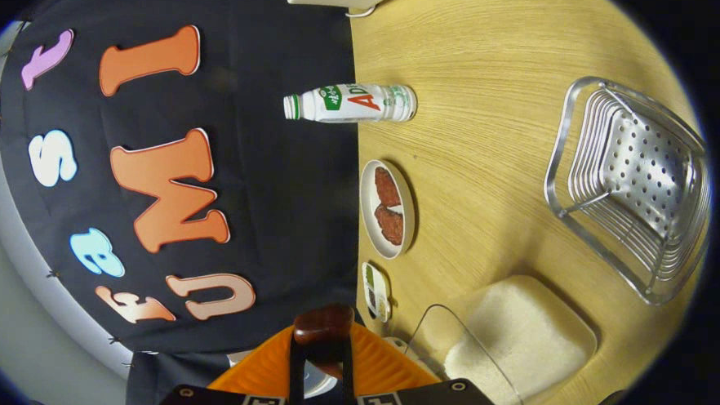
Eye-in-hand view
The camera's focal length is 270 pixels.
camera-to-point at [347, 276] distance: 1008 millimetres
estimated depth of the white bottle at [353, 103]: 340 millimetres
sensor-to-small divided dish at [375, 291] distance: 678 millimetres
